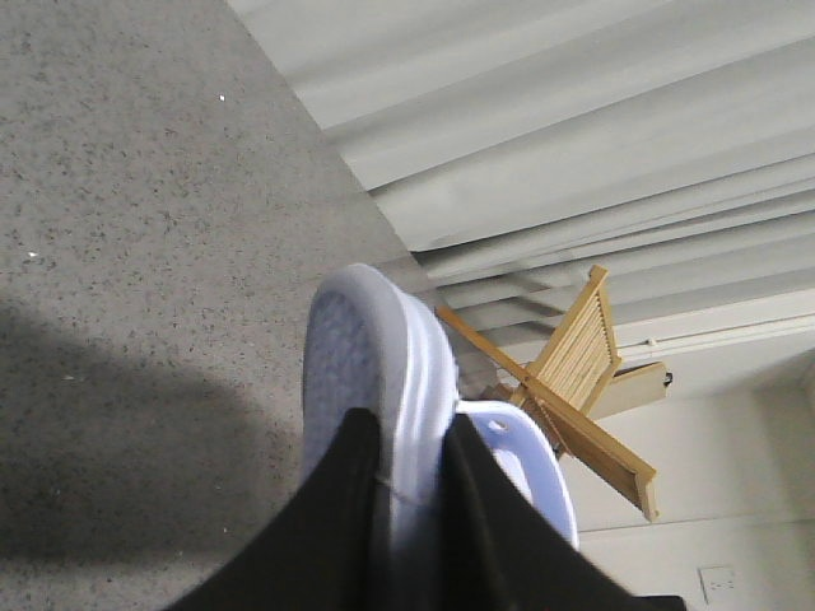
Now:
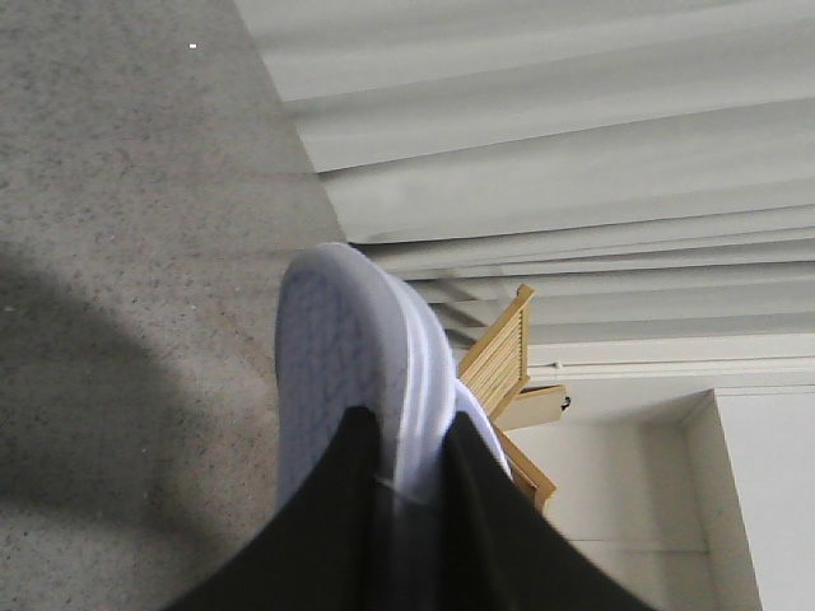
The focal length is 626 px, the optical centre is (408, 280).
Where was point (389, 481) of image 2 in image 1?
moved
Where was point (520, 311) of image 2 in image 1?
[595, 293]
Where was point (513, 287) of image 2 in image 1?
[586, 269]
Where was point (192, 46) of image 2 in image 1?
[222, 98]
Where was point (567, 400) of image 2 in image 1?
[668, 376]
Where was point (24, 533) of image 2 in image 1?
[108, 580]
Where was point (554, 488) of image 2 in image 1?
[654, 471]
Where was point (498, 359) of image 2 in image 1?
[582, 345]
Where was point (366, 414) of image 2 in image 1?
on the gripper
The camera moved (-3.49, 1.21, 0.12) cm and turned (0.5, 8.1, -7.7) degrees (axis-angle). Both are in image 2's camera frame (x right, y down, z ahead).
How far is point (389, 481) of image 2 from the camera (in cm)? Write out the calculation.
Same point in image 1: it moved, so can't triangulate
Depth by eye ≈ 9.5 cm
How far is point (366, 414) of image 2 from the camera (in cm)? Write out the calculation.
Same point in image 1: it moves with the camera, so can't triangulate
Depth by eye ≈ 10.9 cm
